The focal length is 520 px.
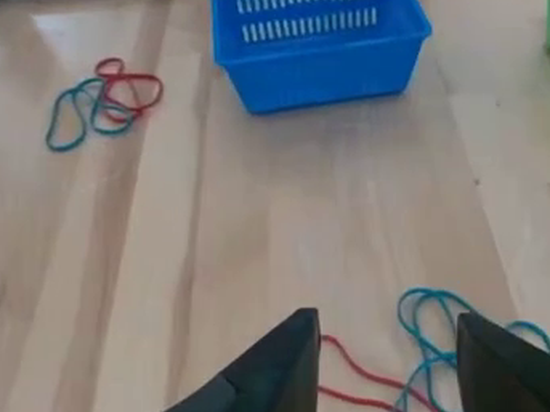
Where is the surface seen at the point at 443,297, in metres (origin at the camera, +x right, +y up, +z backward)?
(0.098, -0.053, -0.289)

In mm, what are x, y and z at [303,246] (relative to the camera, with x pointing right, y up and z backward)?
(19, -25, -327)

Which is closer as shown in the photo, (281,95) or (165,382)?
(165,382)

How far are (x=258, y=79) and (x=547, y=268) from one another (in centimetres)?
23.1

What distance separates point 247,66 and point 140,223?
0.422 ft

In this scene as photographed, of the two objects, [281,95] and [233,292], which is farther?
[281,95]

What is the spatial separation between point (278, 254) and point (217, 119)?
139 mm

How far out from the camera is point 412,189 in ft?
1.129

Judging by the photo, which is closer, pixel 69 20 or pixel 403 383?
pixel 403 383

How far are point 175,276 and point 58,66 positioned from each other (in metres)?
0.260

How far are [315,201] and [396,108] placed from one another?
0.360 ft

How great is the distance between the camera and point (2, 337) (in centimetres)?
31.7

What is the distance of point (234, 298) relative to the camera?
1.016 feet

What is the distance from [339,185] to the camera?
0.355 metres

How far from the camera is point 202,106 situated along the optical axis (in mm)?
427

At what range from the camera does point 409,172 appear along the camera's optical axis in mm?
354

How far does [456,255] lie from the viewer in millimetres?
306

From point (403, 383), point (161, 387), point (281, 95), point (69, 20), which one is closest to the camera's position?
point (403, 383)

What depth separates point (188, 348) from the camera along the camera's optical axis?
0.963ft

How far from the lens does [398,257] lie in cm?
31.1

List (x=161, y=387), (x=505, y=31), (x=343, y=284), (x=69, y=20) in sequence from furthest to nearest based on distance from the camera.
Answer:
(x=69, y=20) > (x=505, y=31) > (x=343, y=284) > (x=161, y=387)

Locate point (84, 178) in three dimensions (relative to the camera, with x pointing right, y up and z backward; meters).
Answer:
(-0.134, 0.019, -0.392)

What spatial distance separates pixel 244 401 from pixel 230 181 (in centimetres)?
31.0
